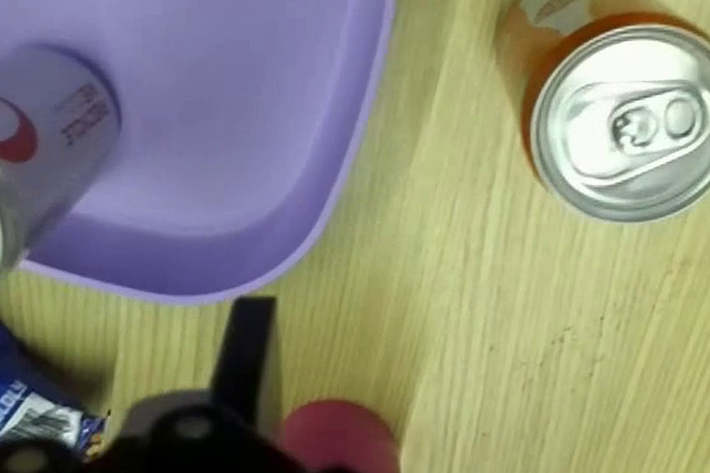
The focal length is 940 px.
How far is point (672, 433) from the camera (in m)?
0.399
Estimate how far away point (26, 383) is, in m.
0.377
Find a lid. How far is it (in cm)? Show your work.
Location: (636, 116)
Opposite edges: (635, 26), (635, 221)
Size in pixels = 221 - 26 = 195 px
Actual size ≈ 5.3 cm
Distance = focal length * actual size / size in pixels = 940 * 5.3 / 195 = 25.5 cm
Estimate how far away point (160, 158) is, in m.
0.363
